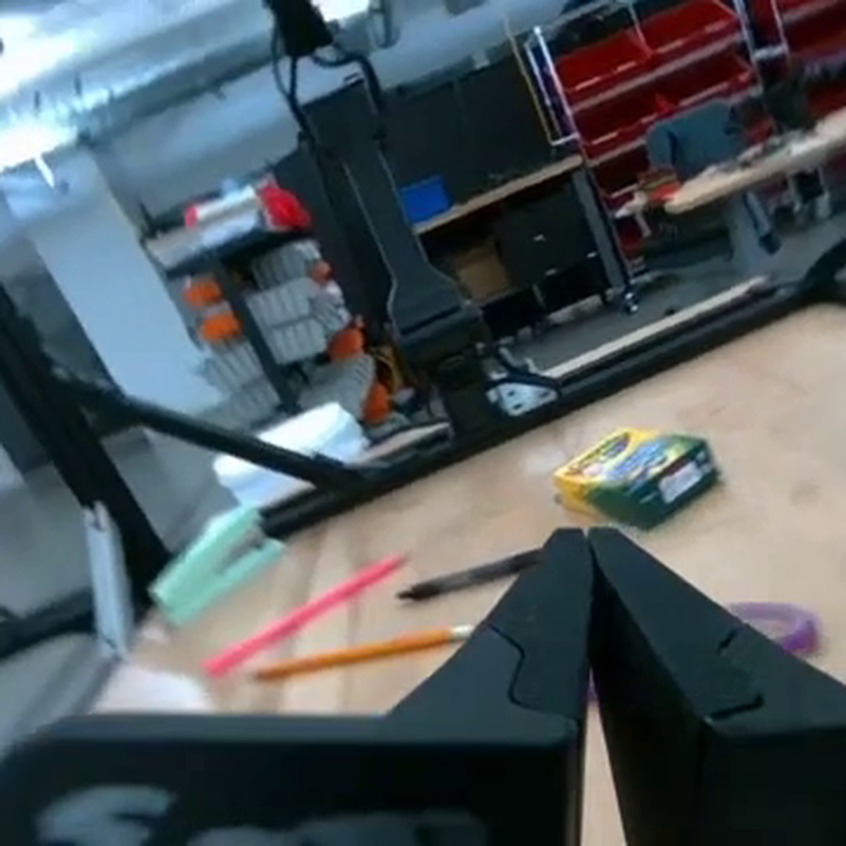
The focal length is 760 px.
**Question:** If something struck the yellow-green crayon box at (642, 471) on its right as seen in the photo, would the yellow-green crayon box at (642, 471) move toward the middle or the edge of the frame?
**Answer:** the middle

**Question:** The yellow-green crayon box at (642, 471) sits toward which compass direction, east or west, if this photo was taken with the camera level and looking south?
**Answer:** west

